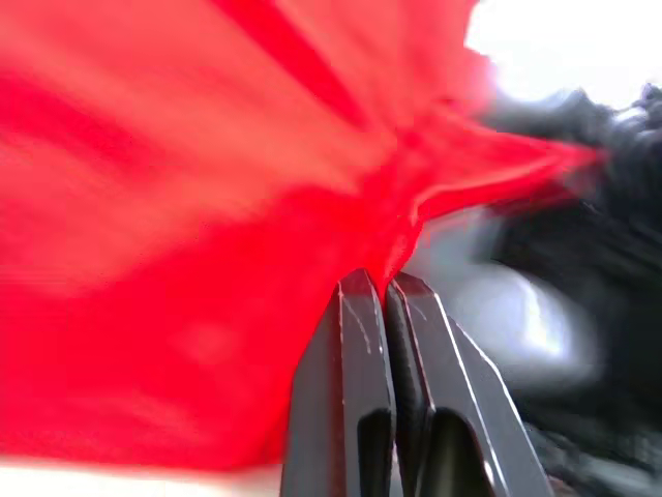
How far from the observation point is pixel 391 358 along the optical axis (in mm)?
70

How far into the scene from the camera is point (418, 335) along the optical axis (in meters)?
0.067

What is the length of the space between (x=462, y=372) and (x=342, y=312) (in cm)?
2.2

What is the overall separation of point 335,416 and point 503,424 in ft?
0.078

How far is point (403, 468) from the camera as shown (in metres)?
0.067

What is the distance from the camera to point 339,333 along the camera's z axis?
6.9 centimetres

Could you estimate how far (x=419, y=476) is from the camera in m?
0.064

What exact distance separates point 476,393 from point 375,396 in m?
0.015

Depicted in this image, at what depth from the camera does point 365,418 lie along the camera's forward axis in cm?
5.7

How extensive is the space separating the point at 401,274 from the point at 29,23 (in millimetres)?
136

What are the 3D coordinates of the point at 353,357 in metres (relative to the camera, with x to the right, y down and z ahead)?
(0.003, 0.017, 0.064)

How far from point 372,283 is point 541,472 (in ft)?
0.144

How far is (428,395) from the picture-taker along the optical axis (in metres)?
0.059

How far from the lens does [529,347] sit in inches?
9.94

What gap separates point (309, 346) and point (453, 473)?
0.029 metres

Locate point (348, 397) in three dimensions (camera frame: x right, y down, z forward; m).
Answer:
(0.002, 0.022, 0.059)

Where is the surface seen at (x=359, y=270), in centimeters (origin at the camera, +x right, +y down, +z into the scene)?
(0.6, 0.5, 8.6)

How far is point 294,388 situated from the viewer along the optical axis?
0.065m
